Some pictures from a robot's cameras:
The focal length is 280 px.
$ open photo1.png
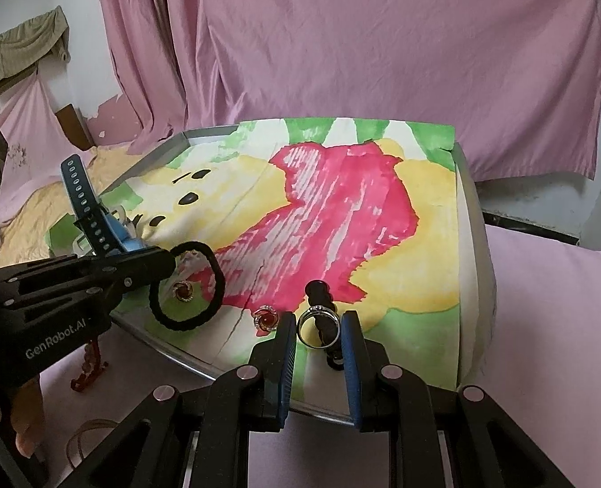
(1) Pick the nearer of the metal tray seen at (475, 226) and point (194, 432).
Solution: point (194, 432)
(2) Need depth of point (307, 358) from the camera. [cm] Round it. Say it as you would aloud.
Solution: thirteen centimetres
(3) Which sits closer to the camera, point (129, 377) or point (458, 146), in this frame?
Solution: point (129, 377)
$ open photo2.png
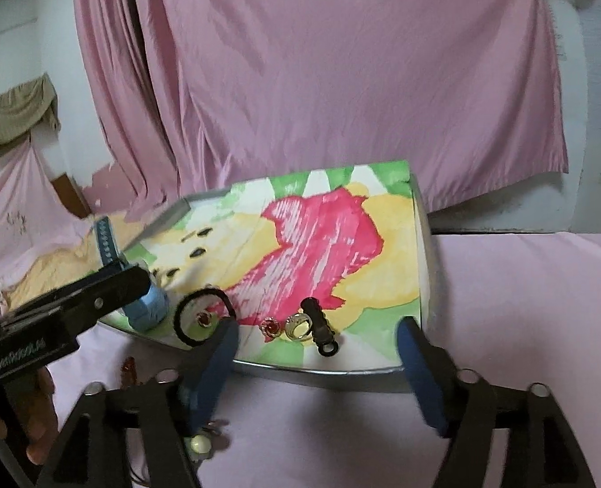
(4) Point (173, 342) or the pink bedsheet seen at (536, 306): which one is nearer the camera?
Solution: the pink bedsheet seen at (536, 306)
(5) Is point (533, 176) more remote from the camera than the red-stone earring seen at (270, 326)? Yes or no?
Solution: yes
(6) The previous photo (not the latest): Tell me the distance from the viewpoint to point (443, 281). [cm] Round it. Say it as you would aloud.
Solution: fifteen centimetres
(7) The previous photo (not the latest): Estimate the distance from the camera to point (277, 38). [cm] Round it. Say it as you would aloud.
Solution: sixty-nine centimetres
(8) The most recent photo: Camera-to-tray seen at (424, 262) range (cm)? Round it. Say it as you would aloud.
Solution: nineteen centimetres
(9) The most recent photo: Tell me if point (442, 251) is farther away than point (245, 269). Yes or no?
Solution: no
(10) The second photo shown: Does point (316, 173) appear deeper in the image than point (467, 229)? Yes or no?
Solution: no
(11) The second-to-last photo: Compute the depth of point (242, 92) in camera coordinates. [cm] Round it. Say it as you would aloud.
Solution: seventy-nine centimetres
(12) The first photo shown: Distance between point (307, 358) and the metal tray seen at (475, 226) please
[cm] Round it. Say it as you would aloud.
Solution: thirteen centimetres
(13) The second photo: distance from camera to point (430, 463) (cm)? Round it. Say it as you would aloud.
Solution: nine centimetres
